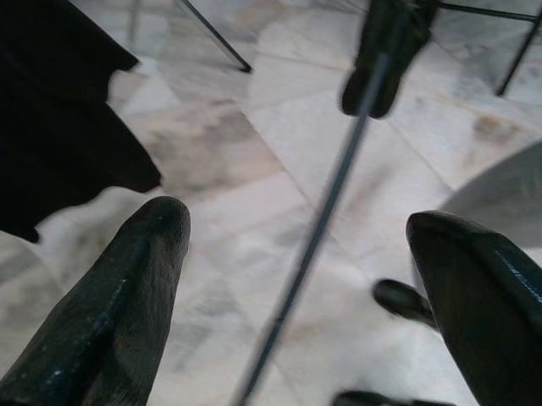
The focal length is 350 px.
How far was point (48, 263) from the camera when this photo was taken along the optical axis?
88.0 centimetres

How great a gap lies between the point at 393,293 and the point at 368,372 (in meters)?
0.166

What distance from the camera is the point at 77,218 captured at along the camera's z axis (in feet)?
2.989

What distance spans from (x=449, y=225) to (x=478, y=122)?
995 mm

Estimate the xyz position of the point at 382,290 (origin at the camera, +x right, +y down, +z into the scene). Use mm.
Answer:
(235, 187, 728)

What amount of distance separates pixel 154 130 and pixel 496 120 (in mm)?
947

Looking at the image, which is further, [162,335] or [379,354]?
[379,354]

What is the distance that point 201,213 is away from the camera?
0.871 metres

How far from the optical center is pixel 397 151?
891 mm

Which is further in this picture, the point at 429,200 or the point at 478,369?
the point at 429,200

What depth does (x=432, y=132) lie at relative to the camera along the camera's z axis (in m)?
0.907

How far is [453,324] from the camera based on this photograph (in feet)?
0.259

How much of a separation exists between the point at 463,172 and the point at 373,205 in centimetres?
25.1

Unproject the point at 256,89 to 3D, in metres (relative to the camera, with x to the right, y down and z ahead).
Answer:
(-0.049, -0.340, 1.016)

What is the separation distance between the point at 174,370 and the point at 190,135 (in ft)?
1.972

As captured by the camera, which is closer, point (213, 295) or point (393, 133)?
point (213, 295)

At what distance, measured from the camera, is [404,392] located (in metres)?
0.669

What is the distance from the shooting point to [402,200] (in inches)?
32.74

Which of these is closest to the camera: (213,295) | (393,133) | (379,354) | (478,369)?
(478,369)

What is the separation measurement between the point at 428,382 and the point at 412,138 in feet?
1.910

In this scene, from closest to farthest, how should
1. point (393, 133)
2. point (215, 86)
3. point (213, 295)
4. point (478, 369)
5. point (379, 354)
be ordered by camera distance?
point (478, 369), point (379, 354), point (213, 295), point (393, 133), point (215, 86)

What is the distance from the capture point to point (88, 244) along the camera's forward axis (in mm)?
881

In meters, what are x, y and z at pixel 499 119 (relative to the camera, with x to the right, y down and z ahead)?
(0.607, -0.224, 0.904)
